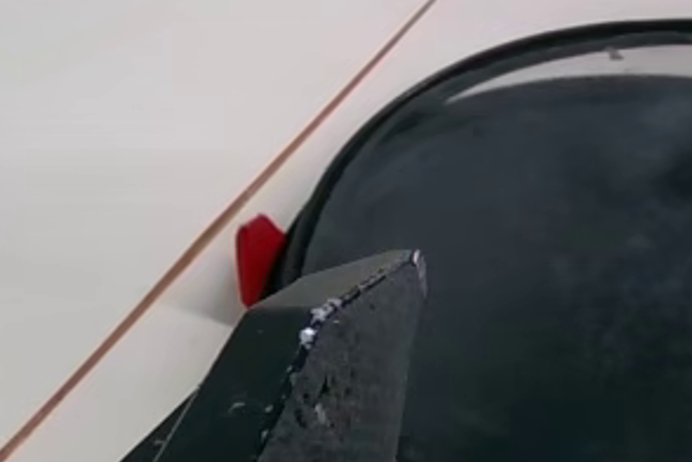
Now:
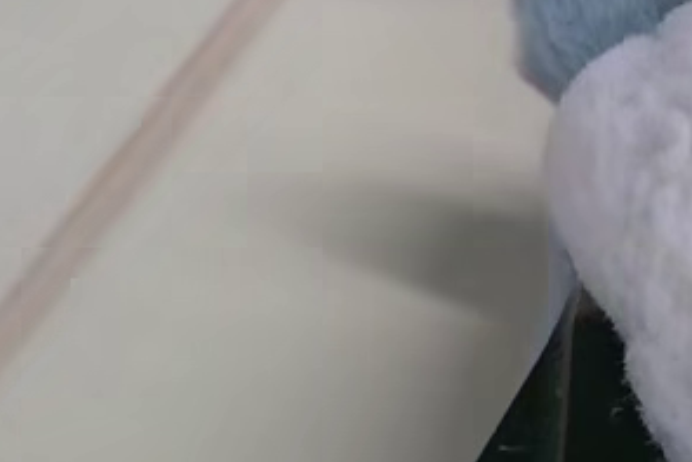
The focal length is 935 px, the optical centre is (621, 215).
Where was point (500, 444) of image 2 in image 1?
on the gripper
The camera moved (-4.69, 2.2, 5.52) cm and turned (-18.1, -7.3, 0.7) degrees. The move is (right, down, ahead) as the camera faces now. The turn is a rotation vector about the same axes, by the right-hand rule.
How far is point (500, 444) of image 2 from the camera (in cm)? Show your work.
Same point in image 1: it moves with the camera, so can't triangulate
Depth: about 6.3 cm
